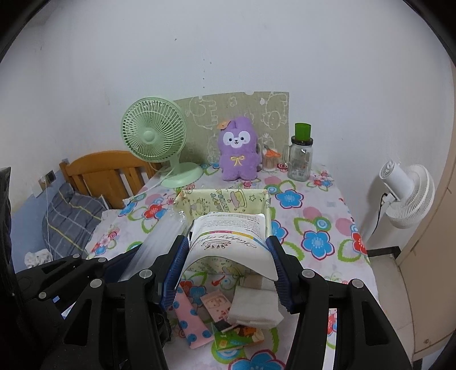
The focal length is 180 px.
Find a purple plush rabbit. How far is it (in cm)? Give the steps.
Position in the image: (239, 158)
Edges: (220, 150), (256, 147)
Size in the image = √((256 − 220)² + (150 − 147)²) = 36 px
True size ≈ 12.1 cm
Depth = focal length × true size ÷ size in the image = 180 × 12.1 ÷ 36 = 60.5 cm
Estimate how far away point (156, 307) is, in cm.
6.2
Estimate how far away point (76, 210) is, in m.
0.764
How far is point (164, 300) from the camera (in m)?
0.065
